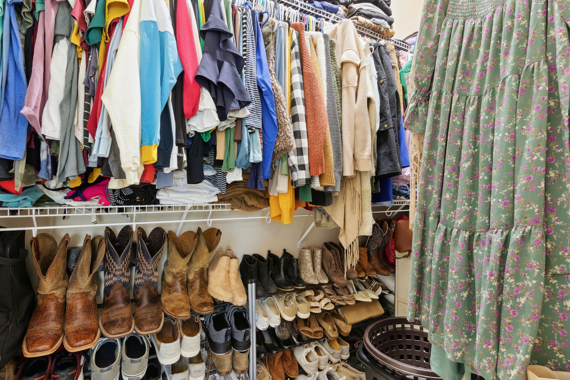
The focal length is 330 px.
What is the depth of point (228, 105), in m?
0.873
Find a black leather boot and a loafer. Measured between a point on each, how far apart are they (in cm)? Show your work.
Black leather boot: pixel (251, 273), depth ≈ 128.7 cm
Loafer: pixel (167, 342), depth ≈ 107.2 cm
Offset in the image plane ≈ 30.0 cm
Depth offset = 128.7 − 107.2 = 21.5 cm
Distance = √(offset in the image plane² + depth offset²) = √(30.0² + 21.5²) = 36.9 cm
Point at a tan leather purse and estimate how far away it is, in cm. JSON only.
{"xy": [362, 311], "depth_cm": 150.8}
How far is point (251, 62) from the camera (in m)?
0.963
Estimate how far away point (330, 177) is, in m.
1.024
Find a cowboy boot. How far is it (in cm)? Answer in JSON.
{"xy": [48, 296], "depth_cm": 97.9}
